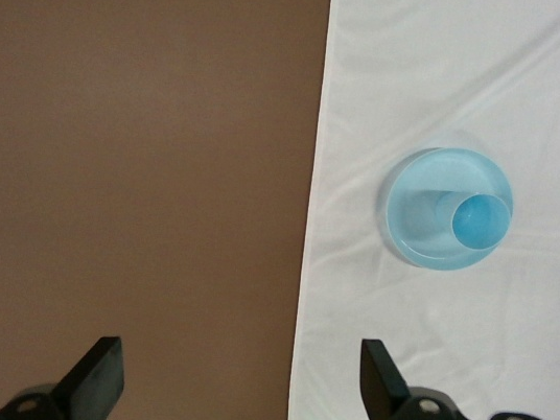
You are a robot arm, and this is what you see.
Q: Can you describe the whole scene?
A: The view looks down on a plain brown area on the left and a wrinkled white cloth on the right. A light blue plate with a blue cup on it rests on the cloth. Two black gripper fingers reach in from the bottom edge.
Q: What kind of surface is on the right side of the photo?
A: A wrinkled white cloth
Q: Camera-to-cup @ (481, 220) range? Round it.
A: Roughly 57 centimetres from the viewpoint.
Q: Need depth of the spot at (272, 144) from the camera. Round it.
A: It's roughly 59 centimetres from the lens.
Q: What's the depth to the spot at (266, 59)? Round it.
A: Depth: 57 centimetres.
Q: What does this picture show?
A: A light blue cup sits on a light blue plate on a white cloth, next to a plain brown area, with dark gripper fingers at the bottom.
